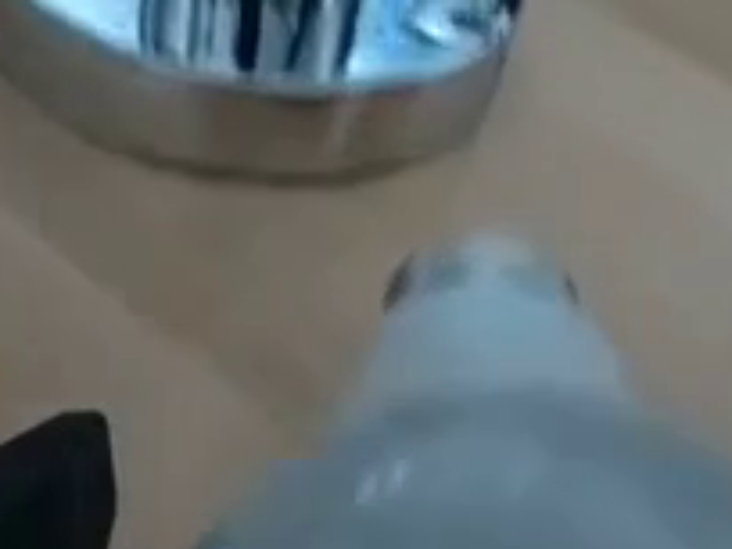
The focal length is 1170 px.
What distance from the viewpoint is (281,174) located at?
0.603 ft

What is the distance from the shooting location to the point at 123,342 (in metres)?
0.156

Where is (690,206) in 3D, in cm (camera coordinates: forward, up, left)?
(20.0, 1.2, -5.6)

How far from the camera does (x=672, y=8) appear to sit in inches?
9.80

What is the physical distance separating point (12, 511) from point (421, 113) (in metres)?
0.124

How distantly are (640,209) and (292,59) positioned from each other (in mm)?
64

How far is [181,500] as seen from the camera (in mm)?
140

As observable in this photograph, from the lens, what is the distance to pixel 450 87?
0.626 ft

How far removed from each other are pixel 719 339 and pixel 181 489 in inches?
3.38

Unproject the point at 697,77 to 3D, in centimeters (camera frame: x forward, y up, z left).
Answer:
(23.0, 3.9, -6.6)

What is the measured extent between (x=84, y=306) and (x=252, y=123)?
0.130 ft

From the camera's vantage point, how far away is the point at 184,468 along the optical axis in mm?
144

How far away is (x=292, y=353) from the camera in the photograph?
16.0 cm

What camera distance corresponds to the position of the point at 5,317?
0.155 m

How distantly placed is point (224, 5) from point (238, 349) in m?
0.058

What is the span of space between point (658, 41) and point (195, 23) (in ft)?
0.342

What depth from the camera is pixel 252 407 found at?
0.152 meters

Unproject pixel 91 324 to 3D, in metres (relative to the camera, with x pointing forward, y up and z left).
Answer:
(0.157, -0.007, 0.037)
